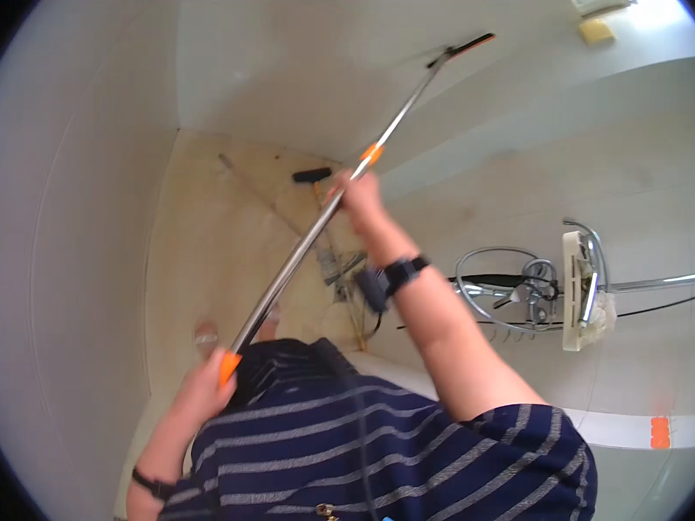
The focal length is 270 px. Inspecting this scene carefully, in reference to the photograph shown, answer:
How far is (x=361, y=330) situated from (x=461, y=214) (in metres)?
0.887

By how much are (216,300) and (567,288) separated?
3.867 feet

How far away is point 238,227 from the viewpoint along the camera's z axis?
1.165 meters

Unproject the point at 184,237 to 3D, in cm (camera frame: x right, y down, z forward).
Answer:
(-72.8, -9.6, 103.0)

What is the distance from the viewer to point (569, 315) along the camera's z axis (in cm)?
43.0

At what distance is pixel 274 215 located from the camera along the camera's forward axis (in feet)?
4.108

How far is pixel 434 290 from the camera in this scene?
0.339m

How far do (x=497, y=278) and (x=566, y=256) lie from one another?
0.236 meters

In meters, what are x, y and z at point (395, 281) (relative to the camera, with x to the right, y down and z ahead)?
(0.066, 0.029, 0.366)

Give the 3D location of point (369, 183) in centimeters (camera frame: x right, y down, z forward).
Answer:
(3.5, -12.2, 41.2)

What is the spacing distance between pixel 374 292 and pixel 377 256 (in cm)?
5.1

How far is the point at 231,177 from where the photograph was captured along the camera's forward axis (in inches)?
47.68

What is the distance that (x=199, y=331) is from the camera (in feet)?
3.197

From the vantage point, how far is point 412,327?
347 millimetres

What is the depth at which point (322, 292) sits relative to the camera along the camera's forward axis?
139.7 centimetres

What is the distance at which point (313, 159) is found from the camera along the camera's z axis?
1.363m
